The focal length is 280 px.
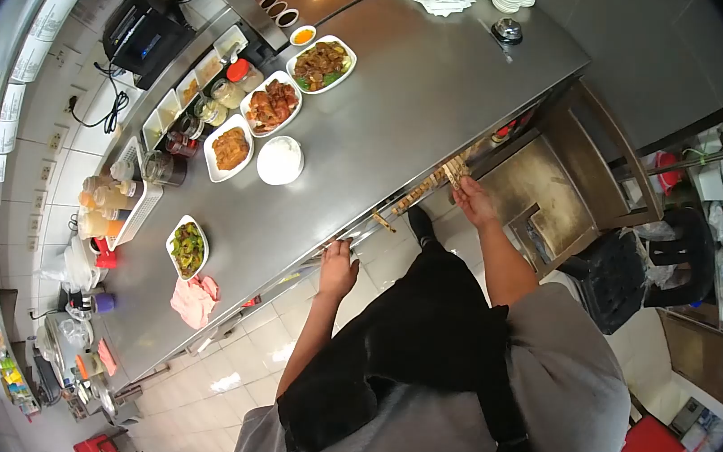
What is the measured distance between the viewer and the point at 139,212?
662 millimetres

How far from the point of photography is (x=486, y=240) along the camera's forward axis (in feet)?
1.687

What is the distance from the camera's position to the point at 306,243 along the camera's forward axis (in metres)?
0.593

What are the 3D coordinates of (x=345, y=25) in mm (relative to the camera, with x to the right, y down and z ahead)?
(-61, -788, 876)

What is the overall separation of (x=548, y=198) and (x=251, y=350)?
172.3cm

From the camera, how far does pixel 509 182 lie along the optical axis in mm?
847

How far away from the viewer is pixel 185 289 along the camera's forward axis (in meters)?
0.644

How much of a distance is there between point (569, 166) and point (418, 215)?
2.371ft

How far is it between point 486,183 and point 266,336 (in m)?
1.397

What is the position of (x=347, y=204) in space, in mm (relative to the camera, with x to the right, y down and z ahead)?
(-29, -44, 575)

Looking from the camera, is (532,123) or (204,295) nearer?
(204,295)

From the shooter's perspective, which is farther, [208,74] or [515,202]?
[515,202]

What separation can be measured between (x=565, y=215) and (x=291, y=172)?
0.889m

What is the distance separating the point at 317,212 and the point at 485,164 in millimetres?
610

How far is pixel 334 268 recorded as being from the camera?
0.547 meters

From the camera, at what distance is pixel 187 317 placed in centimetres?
65.1

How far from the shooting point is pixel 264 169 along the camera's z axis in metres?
0.557

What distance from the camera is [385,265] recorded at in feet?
4.421

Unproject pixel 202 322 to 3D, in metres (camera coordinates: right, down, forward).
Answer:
(-0.440, 0.264, 0.639)

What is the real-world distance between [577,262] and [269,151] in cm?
106.3
